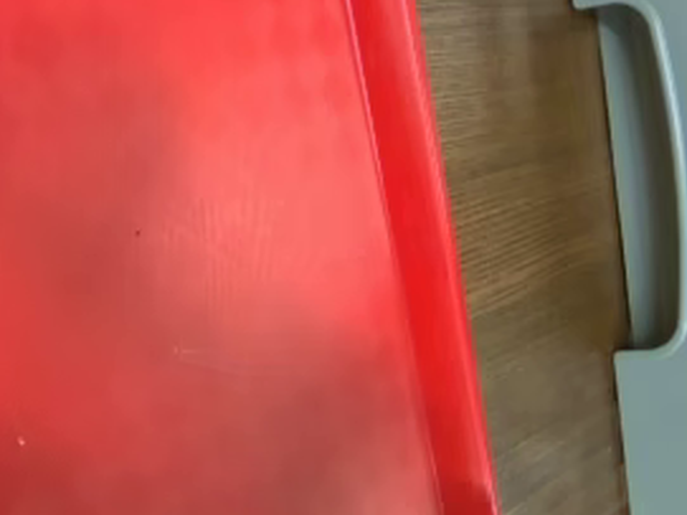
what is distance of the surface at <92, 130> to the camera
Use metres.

approximately 0.204 m

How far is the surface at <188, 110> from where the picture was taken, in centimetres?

approximately 22.5 cm

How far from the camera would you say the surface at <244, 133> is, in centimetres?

approximately 23.9 cm

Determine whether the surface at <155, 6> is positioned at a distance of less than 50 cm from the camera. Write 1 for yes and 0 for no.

1

